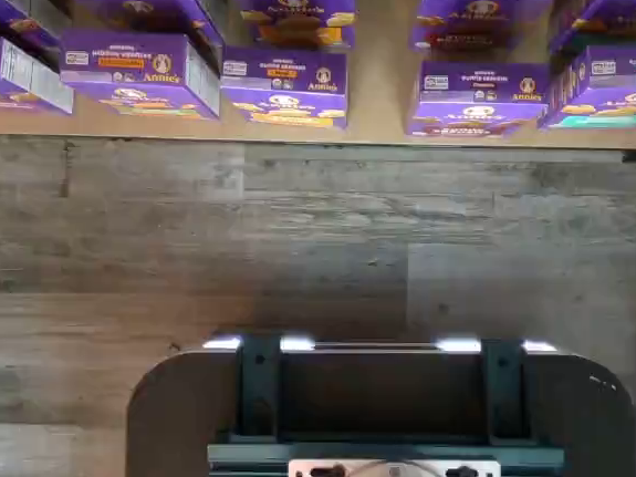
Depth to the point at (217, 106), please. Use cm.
About 91.4 cm
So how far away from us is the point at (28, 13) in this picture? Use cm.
About 82.5 cm
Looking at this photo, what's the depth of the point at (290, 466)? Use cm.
About 60.0 cm
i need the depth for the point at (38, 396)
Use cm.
About 102.6 cm
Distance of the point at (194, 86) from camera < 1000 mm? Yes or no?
Yes
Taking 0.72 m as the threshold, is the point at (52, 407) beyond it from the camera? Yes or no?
Yes
